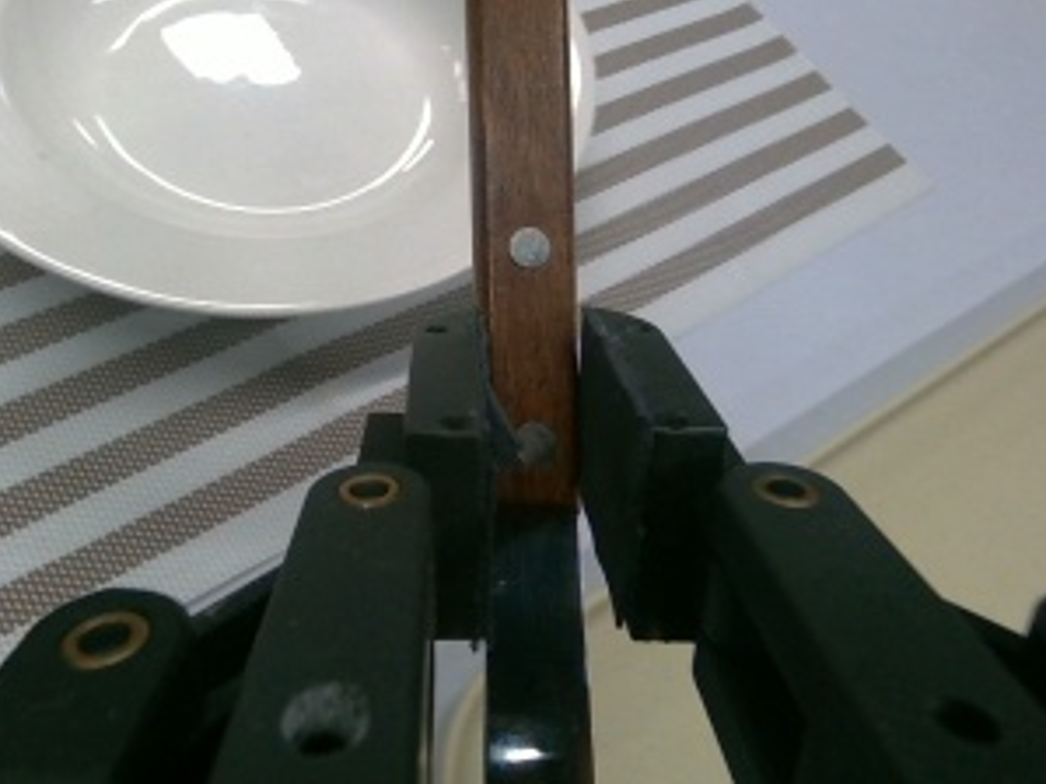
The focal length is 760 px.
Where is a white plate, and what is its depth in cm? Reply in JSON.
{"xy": [173, 110], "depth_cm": 24.4}
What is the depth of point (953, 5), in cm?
37.9
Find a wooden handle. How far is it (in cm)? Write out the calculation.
Location: (519, 239)
Edge pixels: (477, 227), (572, 224)
Span in pixels = √((572 - 477)² + (227 - 224)²) = 95 px
Real span ≈ 1.3 cm
Distance from the camera = focal length × real span / span in pixels = 760 × 1.3 / 95 = 10.4 cm
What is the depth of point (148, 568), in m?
0.187
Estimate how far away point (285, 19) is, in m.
0.270
